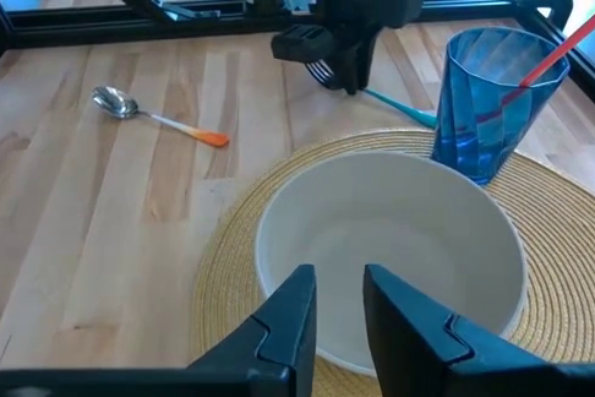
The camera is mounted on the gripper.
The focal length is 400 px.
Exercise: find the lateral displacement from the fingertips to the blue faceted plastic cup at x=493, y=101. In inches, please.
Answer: Close to 4.9 in to the right.
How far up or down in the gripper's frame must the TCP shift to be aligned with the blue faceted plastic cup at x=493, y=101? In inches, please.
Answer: Shift 1.3 in up.
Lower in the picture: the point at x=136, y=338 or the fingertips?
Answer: The point at x=136, y=338 is lower in the picture.
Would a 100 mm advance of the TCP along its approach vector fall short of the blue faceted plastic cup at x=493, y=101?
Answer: Yes
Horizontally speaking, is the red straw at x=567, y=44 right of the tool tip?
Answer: Yes
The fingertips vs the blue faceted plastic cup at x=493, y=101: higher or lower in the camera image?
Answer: The fingertips are lower in the camera image.
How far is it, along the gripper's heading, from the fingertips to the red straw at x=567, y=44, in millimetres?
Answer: 150 mm ahead.
